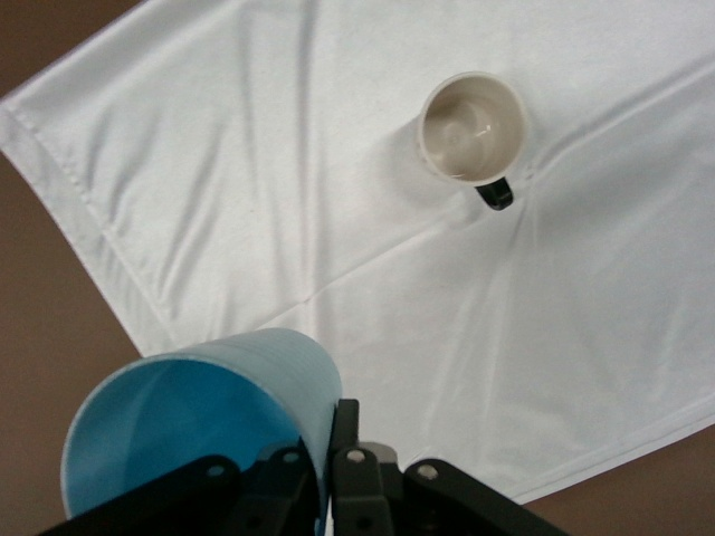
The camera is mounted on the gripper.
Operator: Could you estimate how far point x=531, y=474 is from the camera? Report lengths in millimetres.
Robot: Judging by eye, point x=531, y=474 is 523 millimeters from the camera.
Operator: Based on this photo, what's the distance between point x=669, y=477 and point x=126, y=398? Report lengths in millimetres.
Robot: The actual distance between point x=669, y=477 and point x=126, y=398 is close to 622 millimeters.
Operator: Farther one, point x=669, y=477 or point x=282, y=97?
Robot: Between point x=669, y=477 and point x=282, y=97, the one lying at greater depth is point x=669, y=477.
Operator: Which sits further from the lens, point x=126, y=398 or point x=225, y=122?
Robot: Between point x=225, y=122 and point x=126, y=398, the one lying at greater depth is point x=225, y=122.
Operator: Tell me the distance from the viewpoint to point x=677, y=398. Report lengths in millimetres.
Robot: From the lens, point x=677, y=398 is about 500 millimeters away.
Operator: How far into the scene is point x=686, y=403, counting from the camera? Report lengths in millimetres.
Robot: From the viewpoint of this photo, point x=686, y=403 is 501 millimeters away.
